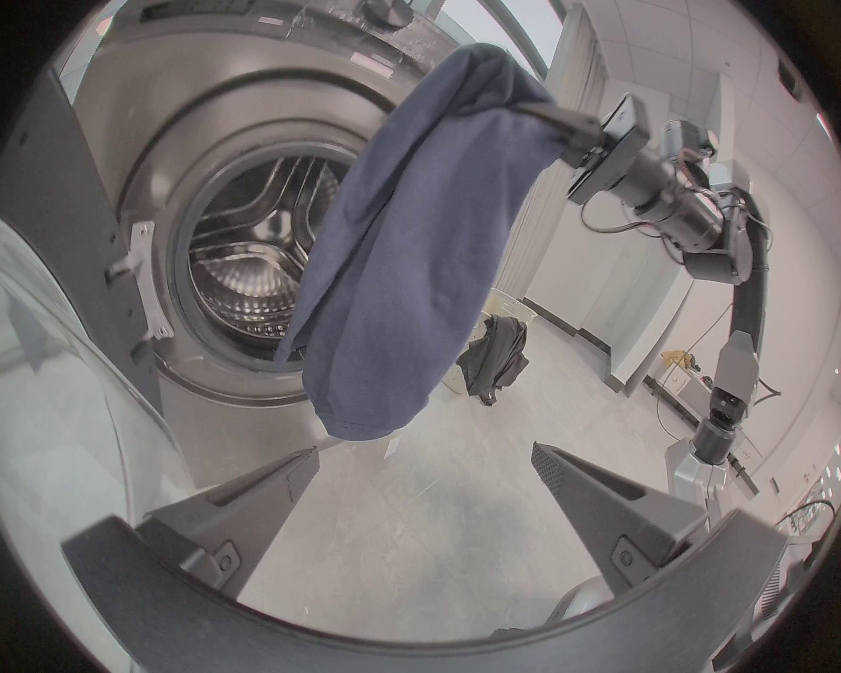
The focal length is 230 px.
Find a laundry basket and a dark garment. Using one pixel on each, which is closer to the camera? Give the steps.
Laundry basket: at (497, 305), depth ≈ 103.0 cm
Dark garment: at (492, 361), depth ≈ 69.9 cm
Comparison: 69.9 < 103.0
Closer: dark garment
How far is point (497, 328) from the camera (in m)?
0.665
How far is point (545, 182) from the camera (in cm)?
132.8
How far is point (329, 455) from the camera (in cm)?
51.4
